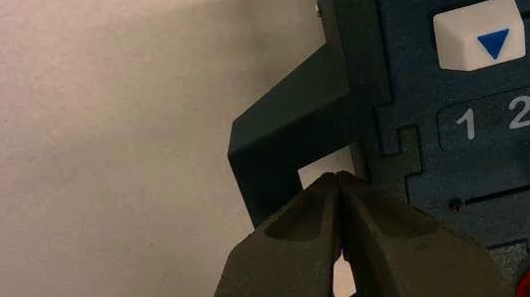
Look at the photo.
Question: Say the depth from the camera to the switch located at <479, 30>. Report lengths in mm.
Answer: 92 mm

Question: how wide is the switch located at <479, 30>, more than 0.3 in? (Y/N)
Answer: Y

